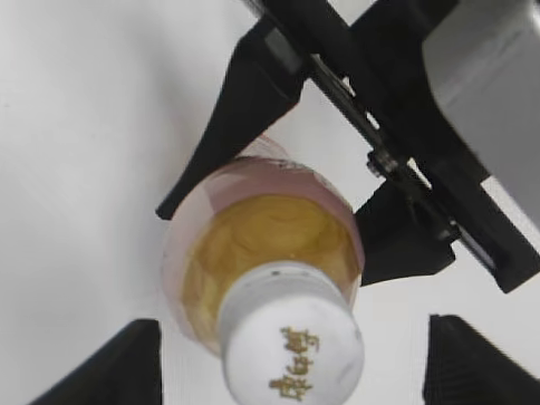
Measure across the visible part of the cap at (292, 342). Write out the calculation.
Physical span ≈ 3.0 cm
Endpoints: (222, 354), (359, 332)
Apparent span = √((359 − 222)² + (354 − 332)²) = 139 px
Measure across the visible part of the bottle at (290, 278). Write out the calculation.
Physical span ≈ 5.8 cm
Endpoints: (203, 345), (356, 228)
Apparent span = √((356 − 203)² + (345 − 228)²) = 193 px
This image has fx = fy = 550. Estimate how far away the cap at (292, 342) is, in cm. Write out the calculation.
Distance from the camera = focal length × physical span / apparent span = 550 × 3.0 / 139 = 11.9 cm
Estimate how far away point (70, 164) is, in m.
0.300
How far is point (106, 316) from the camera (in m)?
0.331
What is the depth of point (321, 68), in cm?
17.5
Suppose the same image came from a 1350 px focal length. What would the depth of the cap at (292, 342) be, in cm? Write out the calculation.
Distance from the camera = focal length × physical span / apparent span = 1350 × 3.0 / 139 = 29.1 cm
